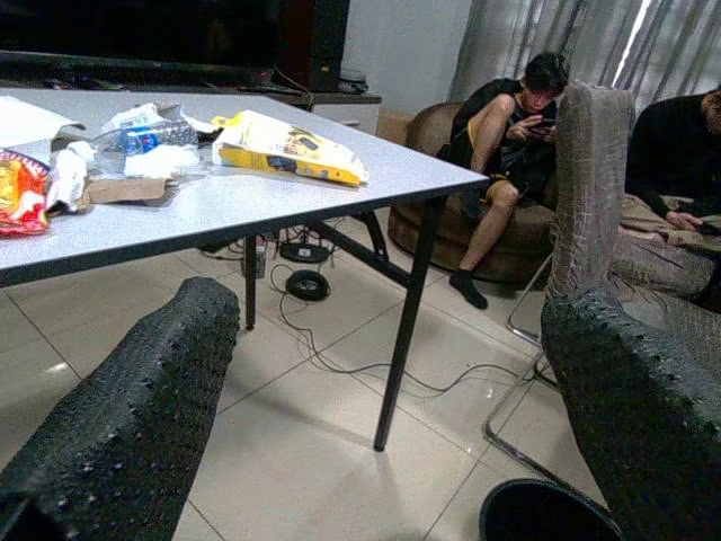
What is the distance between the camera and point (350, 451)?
3.578 feet

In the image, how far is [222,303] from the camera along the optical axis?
9.1 cm

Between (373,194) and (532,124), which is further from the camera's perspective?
(532,124)

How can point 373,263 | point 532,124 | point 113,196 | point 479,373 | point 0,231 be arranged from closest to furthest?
point 0,231, point 113,196, point 373,263, point 479,373, point 532,124

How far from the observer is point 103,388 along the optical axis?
0.061 metres

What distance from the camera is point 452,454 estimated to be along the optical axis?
1129 millimetres

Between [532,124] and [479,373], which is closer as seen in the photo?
[479,373]

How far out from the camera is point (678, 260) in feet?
4.467

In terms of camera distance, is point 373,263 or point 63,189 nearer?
point 63,189

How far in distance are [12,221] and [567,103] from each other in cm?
93.8

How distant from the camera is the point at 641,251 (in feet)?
4.563

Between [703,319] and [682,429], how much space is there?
1389mm

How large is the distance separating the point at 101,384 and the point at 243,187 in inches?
20.57

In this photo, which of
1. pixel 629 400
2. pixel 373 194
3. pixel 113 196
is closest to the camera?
pixel 629 400

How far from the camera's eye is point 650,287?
4.329ft

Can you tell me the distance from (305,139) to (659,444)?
1.993 ft

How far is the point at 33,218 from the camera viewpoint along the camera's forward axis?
0.388 metres

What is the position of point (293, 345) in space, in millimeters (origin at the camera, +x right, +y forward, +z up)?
(-204, 1389, -254)

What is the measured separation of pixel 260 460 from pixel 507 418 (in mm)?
679

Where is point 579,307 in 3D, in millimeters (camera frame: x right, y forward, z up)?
(42, 88, -9)

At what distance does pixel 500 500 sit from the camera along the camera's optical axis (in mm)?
790

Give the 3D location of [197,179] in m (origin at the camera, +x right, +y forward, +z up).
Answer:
(-0.200, 0.560, 0.101)

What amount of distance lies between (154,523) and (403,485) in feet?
3.555
